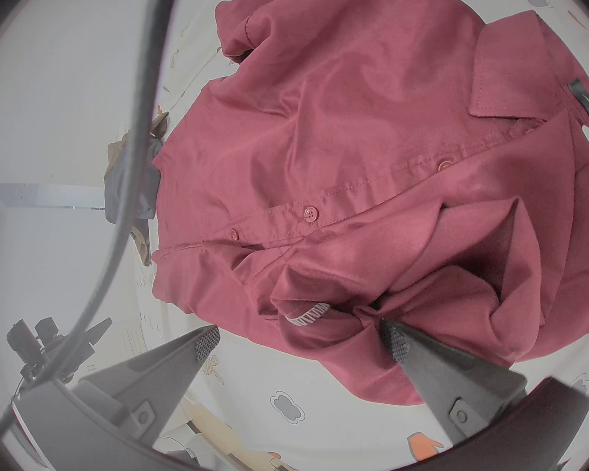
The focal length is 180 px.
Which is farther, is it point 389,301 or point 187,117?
point 187,117

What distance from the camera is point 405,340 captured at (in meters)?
0.066

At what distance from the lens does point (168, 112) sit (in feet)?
1.548

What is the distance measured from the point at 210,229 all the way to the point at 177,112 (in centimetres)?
46.0

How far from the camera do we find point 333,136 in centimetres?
11.5

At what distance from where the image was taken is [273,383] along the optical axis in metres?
0.163

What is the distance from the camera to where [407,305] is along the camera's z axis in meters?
0.082

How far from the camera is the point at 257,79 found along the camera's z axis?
0.127m

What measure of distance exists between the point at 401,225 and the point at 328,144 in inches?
3.04

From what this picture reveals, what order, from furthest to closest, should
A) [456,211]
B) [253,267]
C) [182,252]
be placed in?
[182,252] → [253,267] → [456,211]

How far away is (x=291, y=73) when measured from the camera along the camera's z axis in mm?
123

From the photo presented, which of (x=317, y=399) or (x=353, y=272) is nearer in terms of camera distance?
(x=353, y=272)

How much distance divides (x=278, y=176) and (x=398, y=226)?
9.9 centimetres

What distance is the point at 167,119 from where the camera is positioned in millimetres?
454

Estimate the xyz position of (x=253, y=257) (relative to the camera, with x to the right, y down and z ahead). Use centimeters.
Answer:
(-3.5, 1.9, 15.1)

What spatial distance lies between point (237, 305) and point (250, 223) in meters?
0.079

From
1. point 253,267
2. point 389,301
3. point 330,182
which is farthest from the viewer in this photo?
point 253,267

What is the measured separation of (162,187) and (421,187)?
1.640ft

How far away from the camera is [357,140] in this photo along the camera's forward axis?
4.19 inches

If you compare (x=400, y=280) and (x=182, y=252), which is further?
(x=182, y=252)

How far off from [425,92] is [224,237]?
0.686ft

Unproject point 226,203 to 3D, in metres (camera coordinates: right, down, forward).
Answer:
(-0.070, -0.033, 0.178)

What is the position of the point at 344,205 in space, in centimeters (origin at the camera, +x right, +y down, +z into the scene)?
(3.2, -1.9, 11.2)
